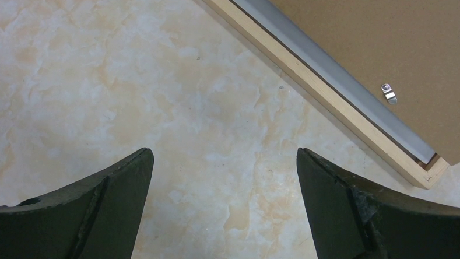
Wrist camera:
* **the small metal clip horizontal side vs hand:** Right.
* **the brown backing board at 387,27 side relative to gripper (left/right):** Right.
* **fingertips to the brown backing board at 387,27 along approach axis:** 13.1 centimeters.
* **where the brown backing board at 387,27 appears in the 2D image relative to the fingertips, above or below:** Above.
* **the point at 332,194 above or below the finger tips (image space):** Below.
